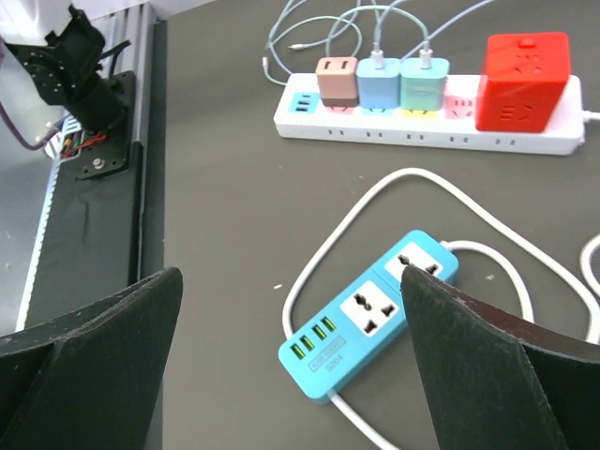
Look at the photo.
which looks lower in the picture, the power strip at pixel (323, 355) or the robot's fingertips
The power strip at pixel (323, 355)
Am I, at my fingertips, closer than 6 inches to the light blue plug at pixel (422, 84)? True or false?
False
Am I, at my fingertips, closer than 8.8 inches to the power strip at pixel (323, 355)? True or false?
True
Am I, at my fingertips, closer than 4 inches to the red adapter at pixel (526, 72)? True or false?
False
